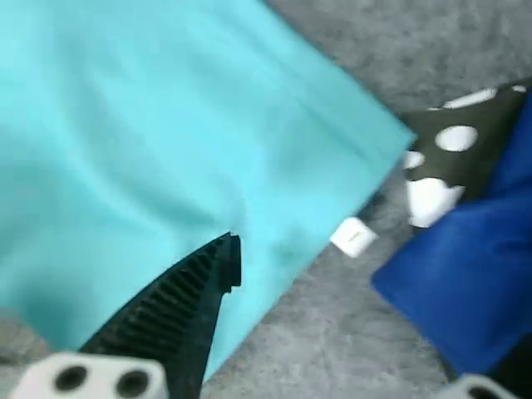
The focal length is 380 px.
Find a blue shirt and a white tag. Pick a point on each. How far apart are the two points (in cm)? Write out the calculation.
Blue shirt: at (465, 282), depth: about 13.0 cm
White tag: at (353, 236), depth: about 17.0 cm
Gap in the image plane: about 3.0 cm
Depth gap = 17.0 - 13.0 = 4.0 cm
Straight-line distance = sqrt(gap in the image plane^2 + depth gap^2) = sqrt(3.0^2 + 4.0^2) = 5.0 cm
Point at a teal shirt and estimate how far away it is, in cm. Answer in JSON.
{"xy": [150, 133], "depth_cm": 16.1}
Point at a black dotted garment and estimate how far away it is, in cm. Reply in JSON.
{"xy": [469, 138], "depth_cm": 13.5}
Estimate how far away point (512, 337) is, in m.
0.12
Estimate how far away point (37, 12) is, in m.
0.15
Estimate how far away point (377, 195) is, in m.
0.16
